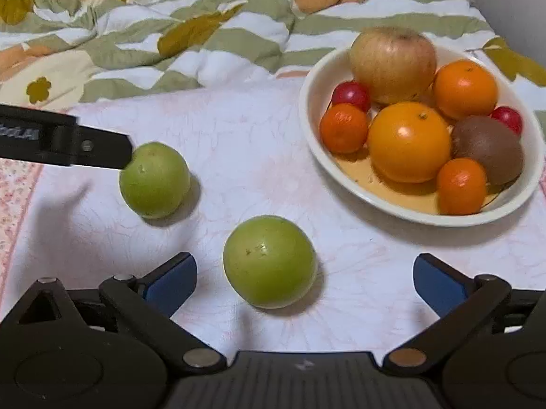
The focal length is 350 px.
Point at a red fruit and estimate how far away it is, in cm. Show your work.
Location: (351, 93)
Endpoints: (334, 90), (369, 98)
Apparent size = sqrt((369 - 334)^2 + (98 - 90)^2) = 36 px
Physical size ≈ 2.9 cm
Depth = focal length * physical size / apparent size = 350 * 2.9 / 36 = 28.2 cm
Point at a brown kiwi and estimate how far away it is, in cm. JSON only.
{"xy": [485, 139], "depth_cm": 22.5}
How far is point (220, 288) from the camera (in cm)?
21.2
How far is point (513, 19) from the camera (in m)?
0.804
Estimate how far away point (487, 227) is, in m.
0.231
